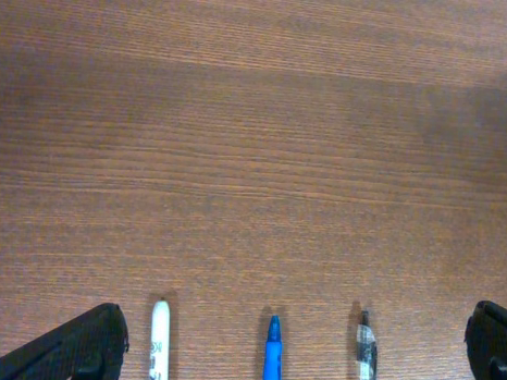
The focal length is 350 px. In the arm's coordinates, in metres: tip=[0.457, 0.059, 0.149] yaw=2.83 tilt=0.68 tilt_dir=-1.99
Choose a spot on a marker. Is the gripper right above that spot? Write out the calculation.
Marker: pixel (158, 348)
Going straight down, the gripper lands at: (280, 293)
Offset right in the image ~ -0.079 m
Offset up in the image ~ -0.036 m
Image right, in the arm's axes = (cos(yaw), sin(yaw)) = (cos(2.83), sin(2.83)) = (-0.952, 0.307)
Image up, in the arm's axes = (-sin(yaw), cos(yaw)) = (-0.307, -0.952)
Move = offset right * image right + offset up * image up = -0.079 * (-0.952, 0.307) + (-0.036) * (-0.307, -0.952) = (0.086, 0.010) m
Goal = tip + move = (0.457, 0.059) + (0.086, 0.010) = (0.543, 0.069) m
Length of the move = sqrt(0.086**2 + 0.010**2) = 0.087 m
Lined up (within 0.02 m)? 0.087 >= 0.02, so no
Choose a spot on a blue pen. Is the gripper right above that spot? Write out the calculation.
Blue pen: pixel (272, 354)
Going straight down, the gripper lands at: (280, 293)
Offset right in the image ~ -0.004 m
Offset up in the image ~ -0.038 m
Image right, in the arm's axes = (cos(yaw), sin(yaw)) = (cos(2.83), sin(2.83)) = (-0.952, 0.307)
Image up, in the arm's axes = (-sin(yaw), cos(yaw)) = (-0.307, -0.952)
Move = offset right * image right + offset up * image up = -0.004 * (-0.952, 0.307) + (-0.038) * (-0.307, -0.952) = (0.015, 0.035) m
Goal = tip + move = (0.457, 0.059) + (0.015, 0.035) = (0.472, 0.094) m
Length of the move = sqrt(0.015**2 + 0.035**2) = 0.038 m
Lined up (within 0.02 m)? 0.038 >= 0.02, so no
